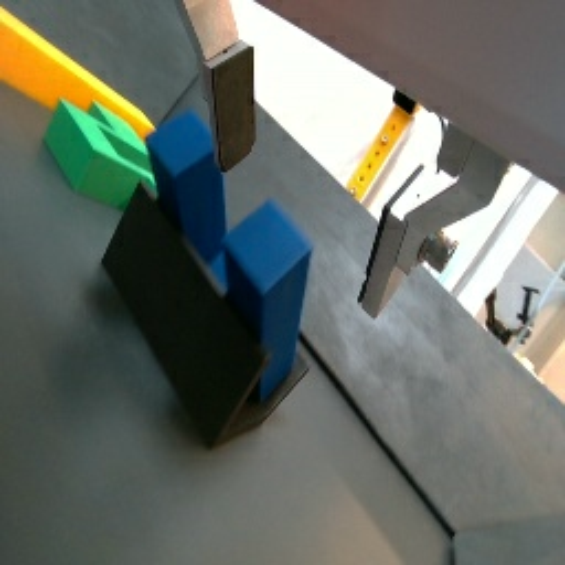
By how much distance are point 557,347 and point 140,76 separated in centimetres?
479.9

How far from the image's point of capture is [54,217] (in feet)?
0.717

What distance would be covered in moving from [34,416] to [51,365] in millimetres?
23

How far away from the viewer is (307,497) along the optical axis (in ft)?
0.684

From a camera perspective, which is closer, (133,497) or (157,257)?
(133,497)

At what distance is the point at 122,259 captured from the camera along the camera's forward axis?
213 mm

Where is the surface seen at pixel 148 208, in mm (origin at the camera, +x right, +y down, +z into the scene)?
(-76, -34, 206)

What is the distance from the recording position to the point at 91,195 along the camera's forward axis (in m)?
0.272

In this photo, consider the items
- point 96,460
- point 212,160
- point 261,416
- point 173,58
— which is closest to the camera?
point 96,460

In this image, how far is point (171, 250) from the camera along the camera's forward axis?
19.6 centimetres

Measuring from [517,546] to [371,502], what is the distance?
0.141m

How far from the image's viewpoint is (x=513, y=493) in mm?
348

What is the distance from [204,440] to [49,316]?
8.6cm

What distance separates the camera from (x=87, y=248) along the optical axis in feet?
0.728

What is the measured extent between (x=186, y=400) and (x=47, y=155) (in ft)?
0.652

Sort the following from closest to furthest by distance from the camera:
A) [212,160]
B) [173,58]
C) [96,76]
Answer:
[212,160], [96,76], [173,58]

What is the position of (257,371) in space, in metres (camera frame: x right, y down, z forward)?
(-0.009, 0.032, 0.168)

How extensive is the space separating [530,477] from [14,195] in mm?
489

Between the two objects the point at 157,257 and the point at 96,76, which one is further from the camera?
the point at 96,76

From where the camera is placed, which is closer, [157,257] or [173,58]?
[157,257]

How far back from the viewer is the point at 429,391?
390 mm

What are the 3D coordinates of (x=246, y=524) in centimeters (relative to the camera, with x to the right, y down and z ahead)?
(-1.4, 8.4, 16.1)

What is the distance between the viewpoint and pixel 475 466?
14.03 inches
